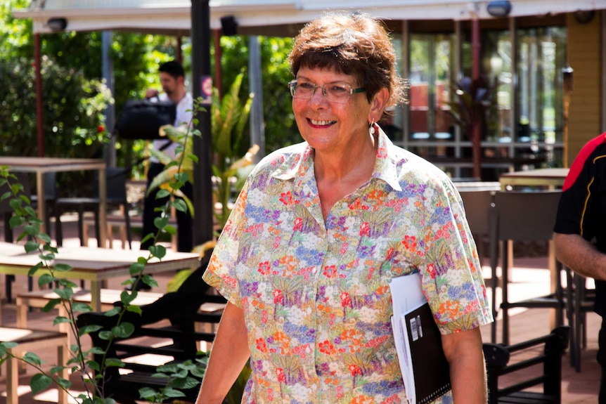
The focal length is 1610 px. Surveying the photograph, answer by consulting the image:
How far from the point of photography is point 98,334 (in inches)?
254

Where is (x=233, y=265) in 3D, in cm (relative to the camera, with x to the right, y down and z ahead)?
(-18, 16, 403)

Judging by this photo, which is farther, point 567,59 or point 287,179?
point 567,59

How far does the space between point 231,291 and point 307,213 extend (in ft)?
1.15

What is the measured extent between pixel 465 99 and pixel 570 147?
2616 millimetres

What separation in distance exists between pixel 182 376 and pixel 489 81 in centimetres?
2005

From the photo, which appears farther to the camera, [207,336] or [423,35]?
[423,35]

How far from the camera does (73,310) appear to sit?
5.69m

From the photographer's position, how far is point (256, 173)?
4.03 metres

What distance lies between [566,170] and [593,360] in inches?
129

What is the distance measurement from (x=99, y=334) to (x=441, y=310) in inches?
96.0

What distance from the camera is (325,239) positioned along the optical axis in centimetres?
371

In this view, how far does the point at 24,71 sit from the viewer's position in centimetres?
2856

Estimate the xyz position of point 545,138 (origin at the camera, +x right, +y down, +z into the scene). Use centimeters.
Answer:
(374, -99, 2485)

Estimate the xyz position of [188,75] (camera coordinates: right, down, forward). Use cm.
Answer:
(-293, -325, 4123)

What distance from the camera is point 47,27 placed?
67.7 ft

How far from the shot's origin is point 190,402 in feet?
21.3

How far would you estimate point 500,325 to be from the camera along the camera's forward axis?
11.9 meters

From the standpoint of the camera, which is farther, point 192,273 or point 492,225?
point 492,225

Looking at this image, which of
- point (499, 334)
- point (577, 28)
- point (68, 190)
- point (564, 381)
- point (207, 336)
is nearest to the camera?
point (207, 336)

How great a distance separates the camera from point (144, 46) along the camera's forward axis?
33640 mm

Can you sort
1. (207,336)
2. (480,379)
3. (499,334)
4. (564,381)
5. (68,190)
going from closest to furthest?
(480,379), (207,336), (564,381), (499,334), (68,190)

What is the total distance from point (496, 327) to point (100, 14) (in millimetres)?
9455
